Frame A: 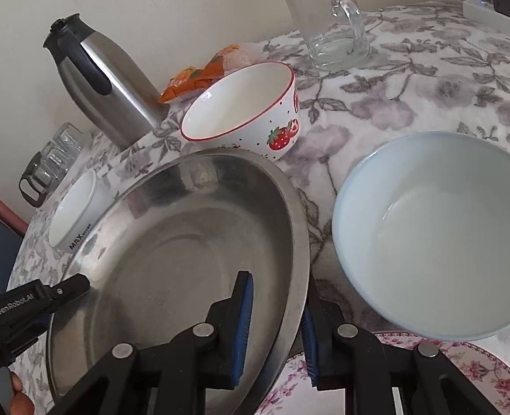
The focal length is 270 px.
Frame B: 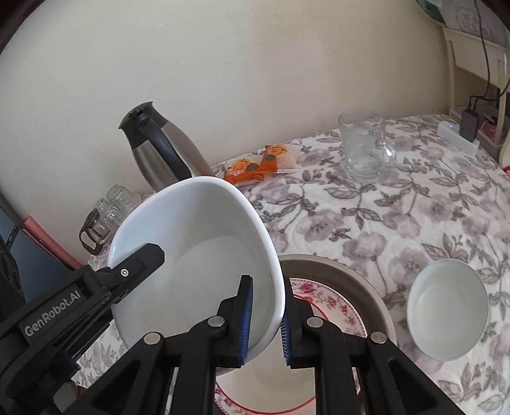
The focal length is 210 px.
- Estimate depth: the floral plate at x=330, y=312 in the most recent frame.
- 198 mm.
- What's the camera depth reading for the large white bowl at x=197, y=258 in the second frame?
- 145 mm.
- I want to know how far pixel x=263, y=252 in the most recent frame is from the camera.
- 97 mm.
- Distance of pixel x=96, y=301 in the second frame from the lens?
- 65 mm.
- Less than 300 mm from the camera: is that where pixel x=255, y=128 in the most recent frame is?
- No.
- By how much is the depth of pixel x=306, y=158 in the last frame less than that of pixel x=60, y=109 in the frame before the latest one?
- 169 mm.
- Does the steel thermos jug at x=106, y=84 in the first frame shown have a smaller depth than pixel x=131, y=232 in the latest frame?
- No.
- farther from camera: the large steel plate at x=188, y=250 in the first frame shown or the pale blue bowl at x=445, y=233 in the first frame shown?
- The large steel plate.
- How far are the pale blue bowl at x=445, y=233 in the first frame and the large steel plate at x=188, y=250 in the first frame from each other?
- 166 mm.
